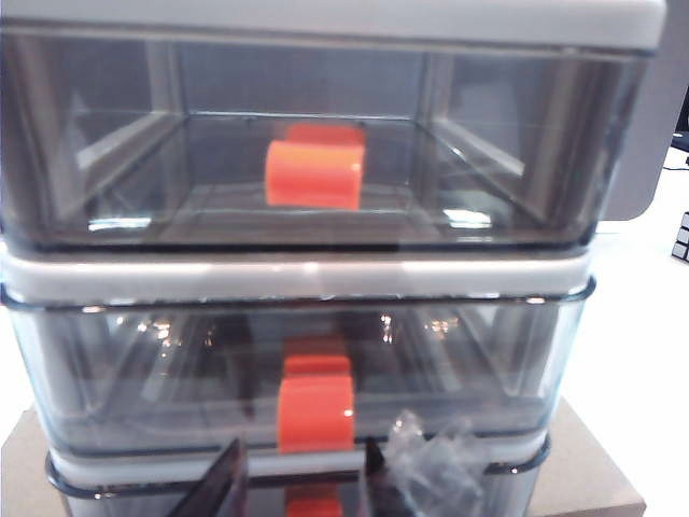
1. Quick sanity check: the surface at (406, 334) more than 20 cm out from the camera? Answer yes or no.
no
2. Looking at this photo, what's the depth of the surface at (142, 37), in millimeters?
88 mm
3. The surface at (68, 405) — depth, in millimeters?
117 mm
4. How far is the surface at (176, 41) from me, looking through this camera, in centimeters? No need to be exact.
9 cm
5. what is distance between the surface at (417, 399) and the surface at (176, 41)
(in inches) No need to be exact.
4 in
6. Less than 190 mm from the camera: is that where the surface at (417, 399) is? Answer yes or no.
yes
